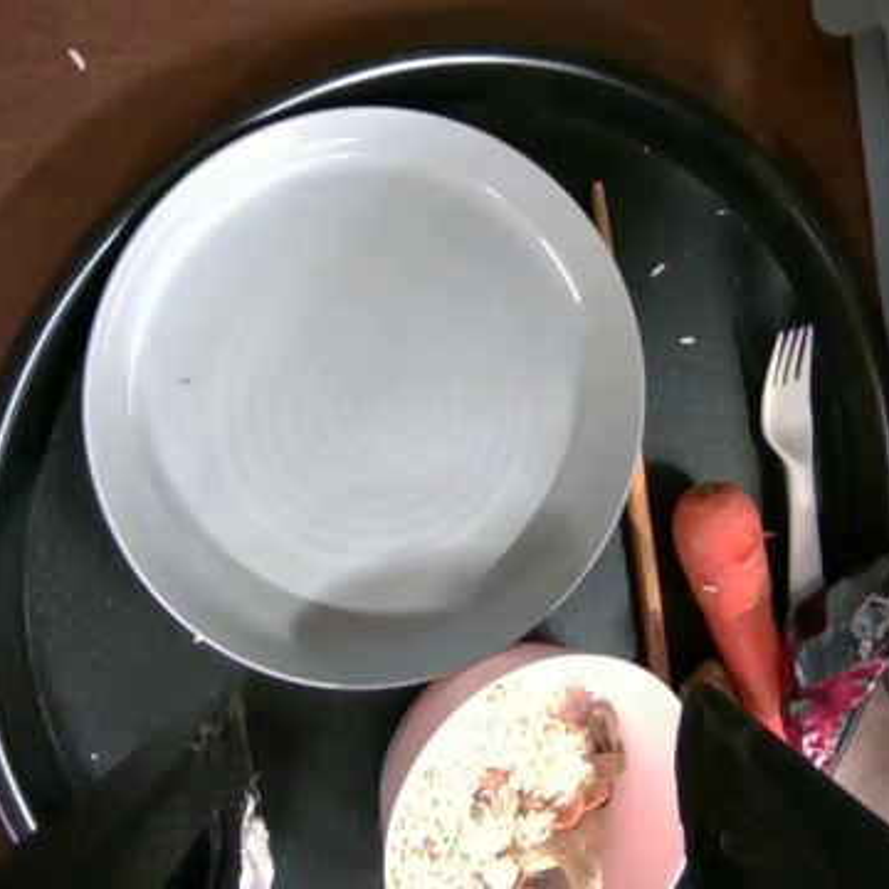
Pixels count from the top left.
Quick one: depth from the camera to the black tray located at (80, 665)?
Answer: 0.249 meters
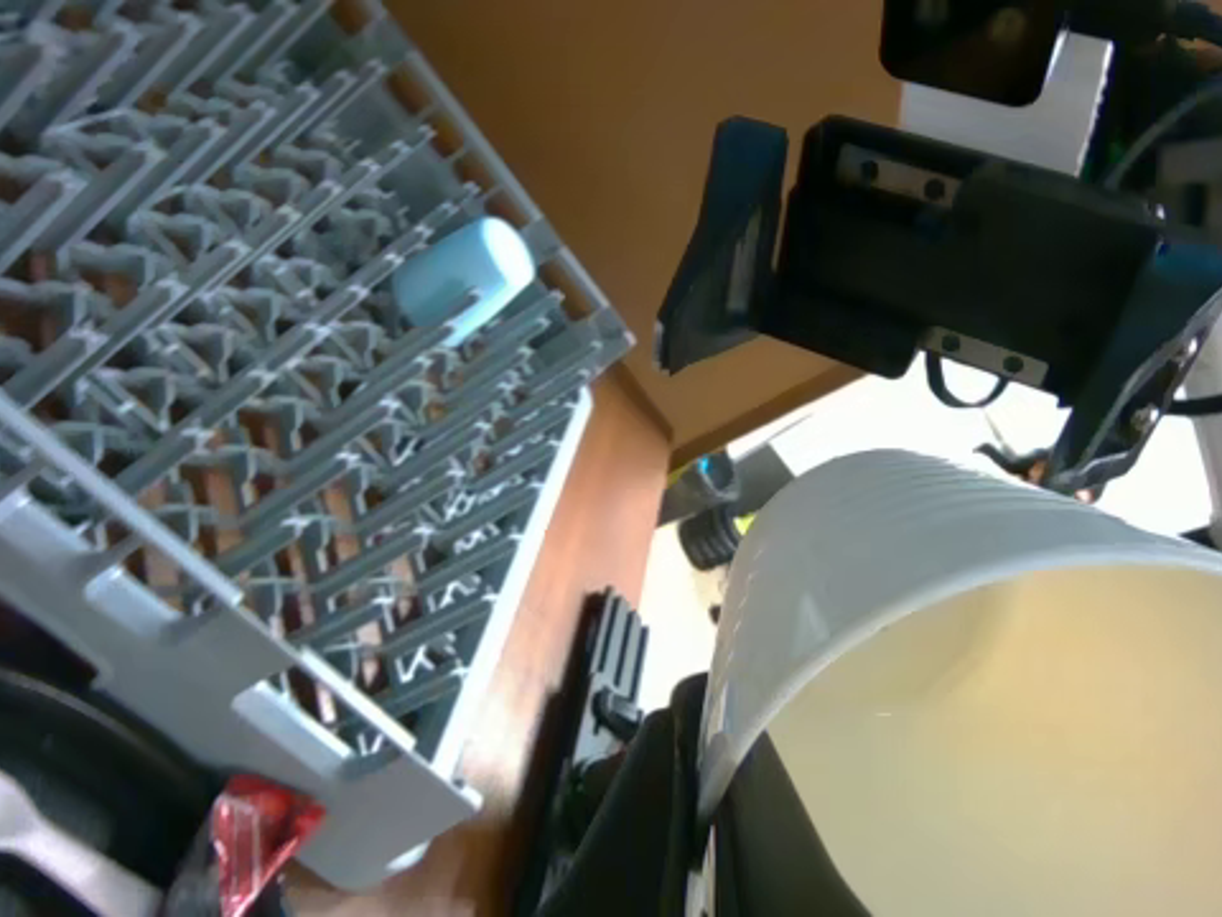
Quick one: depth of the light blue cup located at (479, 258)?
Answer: 0.599 meters
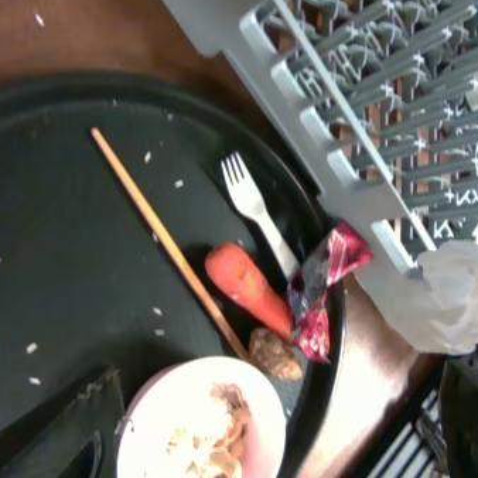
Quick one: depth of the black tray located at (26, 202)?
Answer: 0.303 meters
